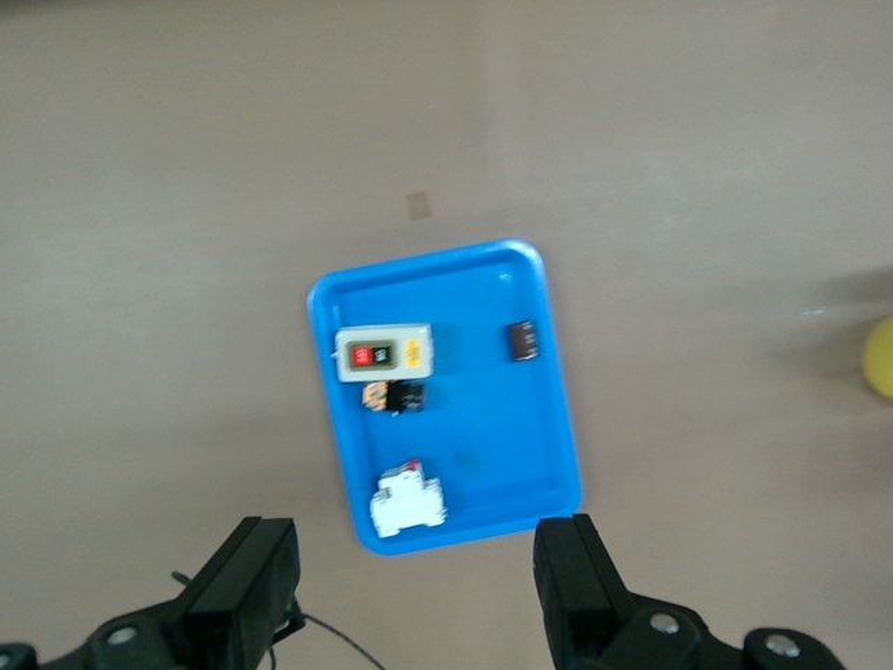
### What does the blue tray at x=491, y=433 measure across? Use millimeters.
The blue tray at x=491, y=433: about 263 mm.

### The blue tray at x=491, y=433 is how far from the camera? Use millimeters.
643 mm from the camera.

